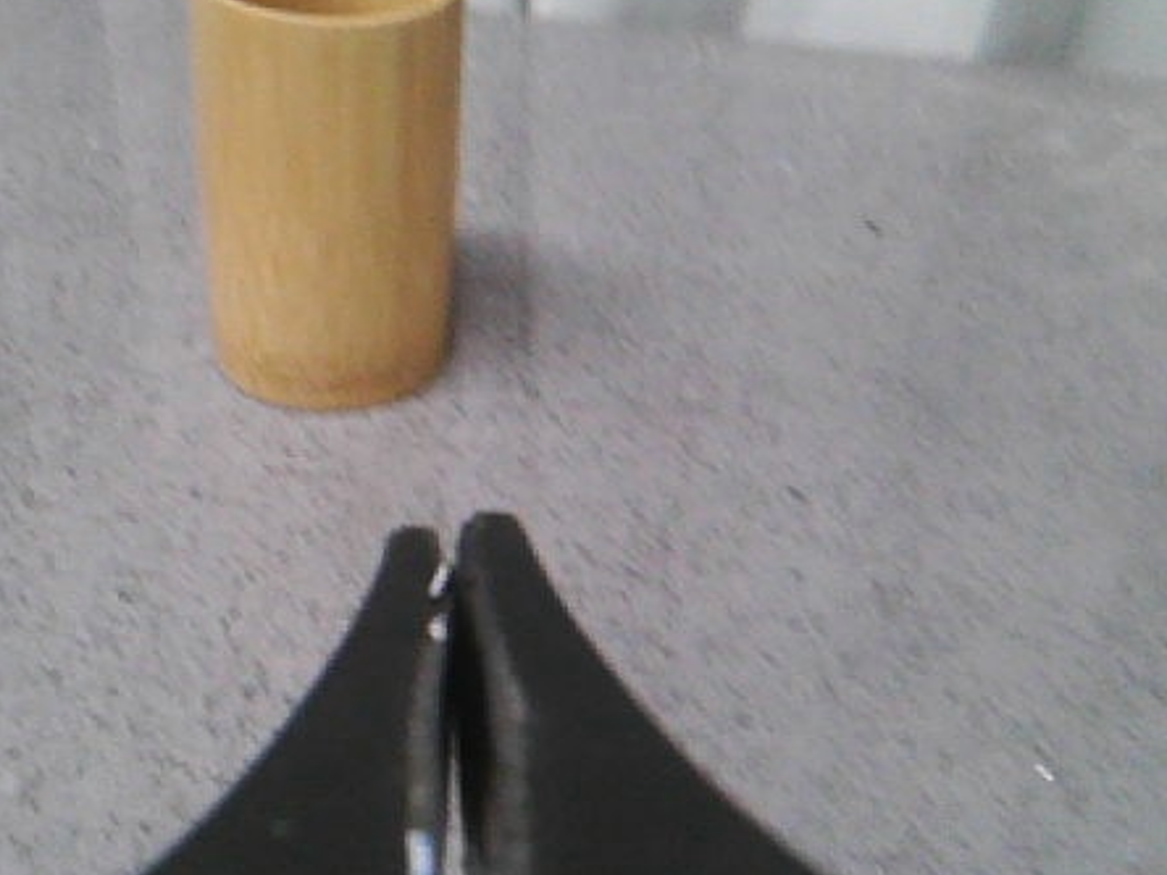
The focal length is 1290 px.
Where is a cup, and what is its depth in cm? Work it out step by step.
Pixel: (300, 250)
Opposite edges: (201, 164), (456, 164)
Size in pixels = 456 - 201 = 255 px
Physical size ≈ 7.4 cm
Distance = focal length × physical size / size in pixels = 1290 × 7.4 / 255 = 37.4 cm
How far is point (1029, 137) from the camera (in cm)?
60.2
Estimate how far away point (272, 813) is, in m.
0.071
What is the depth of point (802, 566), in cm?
35.9
